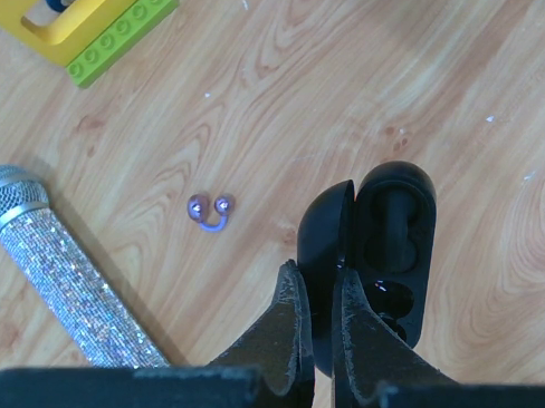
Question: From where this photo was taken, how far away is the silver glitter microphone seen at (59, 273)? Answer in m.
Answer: 0.339 metres

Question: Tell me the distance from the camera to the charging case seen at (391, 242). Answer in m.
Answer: 0.133 metres

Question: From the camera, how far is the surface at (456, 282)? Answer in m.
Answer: 0.275 metres

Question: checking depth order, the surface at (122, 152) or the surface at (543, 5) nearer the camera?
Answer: the surface at (543, 5)

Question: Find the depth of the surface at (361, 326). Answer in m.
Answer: 0.095 metres

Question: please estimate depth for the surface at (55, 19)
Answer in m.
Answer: 0.346 metres

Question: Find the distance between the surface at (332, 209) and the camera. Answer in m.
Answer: 0.127 metres

